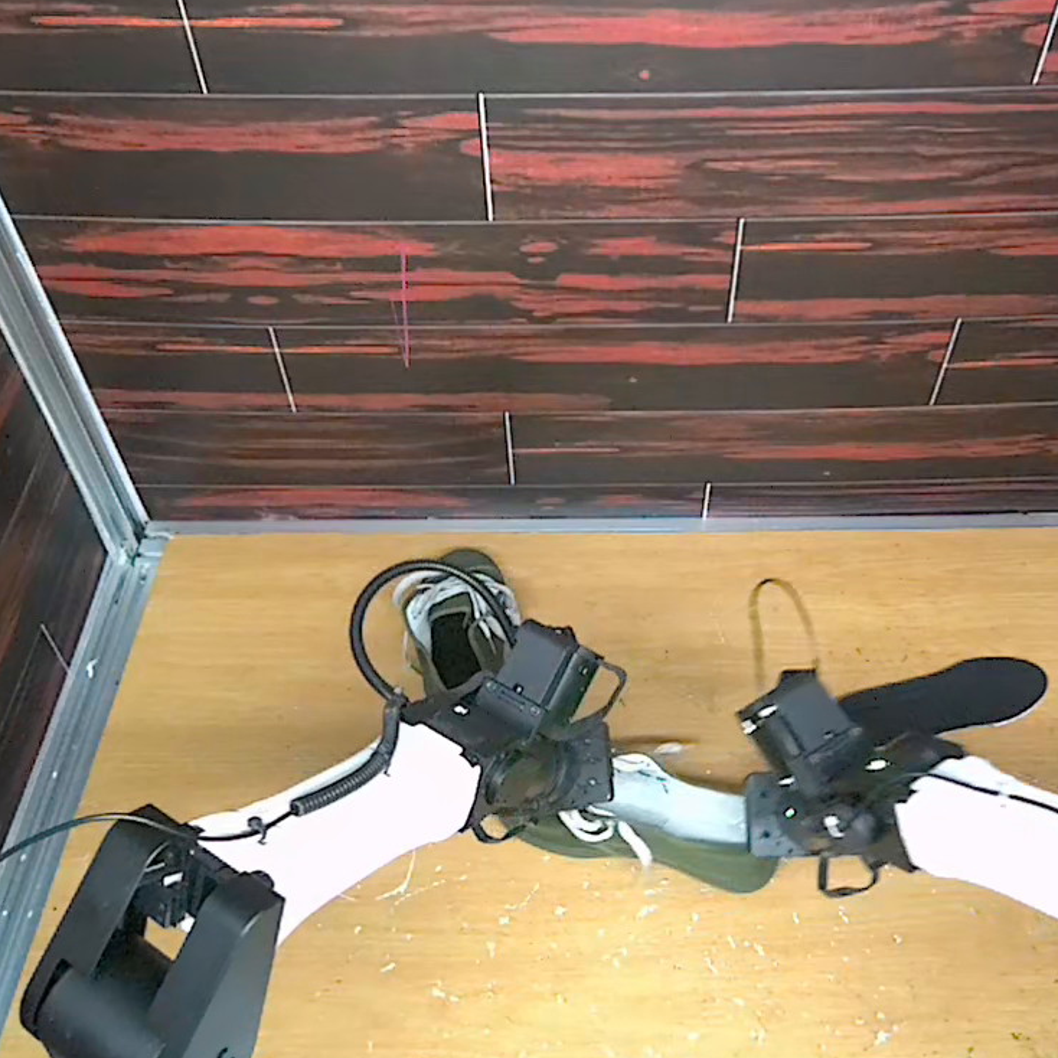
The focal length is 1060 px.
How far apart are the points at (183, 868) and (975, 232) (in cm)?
85.8
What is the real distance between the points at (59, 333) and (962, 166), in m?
0.87
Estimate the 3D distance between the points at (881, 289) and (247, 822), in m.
0.79
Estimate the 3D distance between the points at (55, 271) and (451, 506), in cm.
46.8
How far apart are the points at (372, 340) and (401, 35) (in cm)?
29.3
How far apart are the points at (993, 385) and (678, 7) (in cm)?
50.7
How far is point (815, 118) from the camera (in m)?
0.88
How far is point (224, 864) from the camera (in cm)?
49.3
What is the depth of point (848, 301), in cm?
102.4
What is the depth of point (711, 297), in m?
1.01
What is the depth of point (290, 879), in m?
0.50
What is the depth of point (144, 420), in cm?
114.0
